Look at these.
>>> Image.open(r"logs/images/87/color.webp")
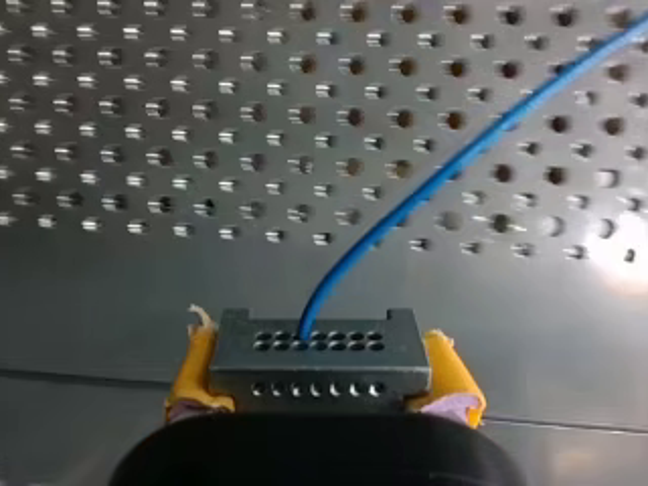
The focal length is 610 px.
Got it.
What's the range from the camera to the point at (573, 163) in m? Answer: 0.243 metres.
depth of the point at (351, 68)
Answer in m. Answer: 0.247 metres.
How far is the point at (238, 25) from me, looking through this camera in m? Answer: 0.249 metres.
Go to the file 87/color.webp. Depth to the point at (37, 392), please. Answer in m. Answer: 0.271 metres.
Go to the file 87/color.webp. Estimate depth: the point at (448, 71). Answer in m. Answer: 0.244 metres.
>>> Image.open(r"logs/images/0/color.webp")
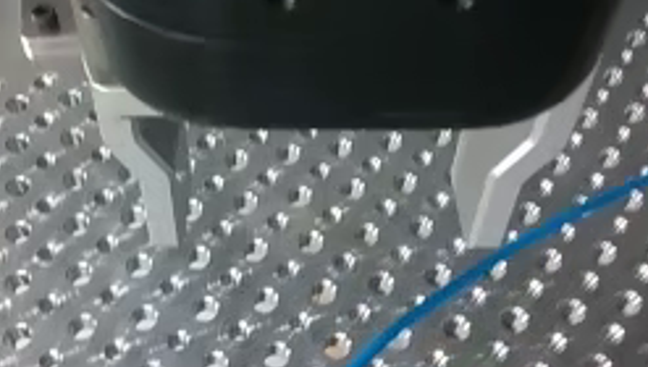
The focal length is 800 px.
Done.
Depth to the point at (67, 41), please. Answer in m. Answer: 0.324 metres.
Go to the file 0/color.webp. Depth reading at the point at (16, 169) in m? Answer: 0.287 metres.
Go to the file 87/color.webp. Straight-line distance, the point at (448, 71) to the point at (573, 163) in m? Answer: 0.061 metres.
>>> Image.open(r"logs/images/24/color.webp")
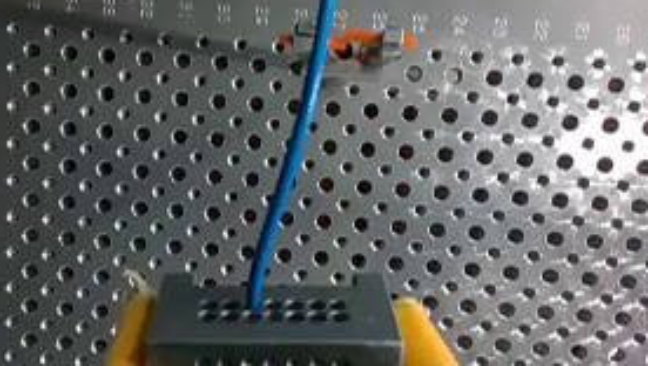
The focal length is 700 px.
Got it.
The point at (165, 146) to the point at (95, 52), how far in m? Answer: 0.061 metres.
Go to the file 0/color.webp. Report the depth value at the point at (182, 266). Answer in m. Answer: 0.270 metres.
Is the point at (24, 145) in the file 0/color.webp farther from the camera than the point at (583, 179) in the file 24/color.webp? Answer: No.
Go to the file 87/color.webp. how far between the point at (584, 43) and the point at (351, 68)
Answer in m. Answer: 0.089 metres.
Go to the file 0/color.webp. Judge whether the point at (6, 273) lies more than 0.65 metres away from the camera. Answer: No.
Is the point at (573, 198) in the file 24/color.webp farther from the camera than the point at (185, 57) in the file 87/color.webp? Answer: Yes.
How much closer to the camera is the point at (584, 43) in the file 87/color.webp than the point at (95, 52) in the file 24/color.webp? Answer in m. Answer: 0.128 metres.
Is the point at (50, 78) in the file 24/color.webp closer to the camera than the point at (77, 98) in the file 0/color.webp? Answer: No.
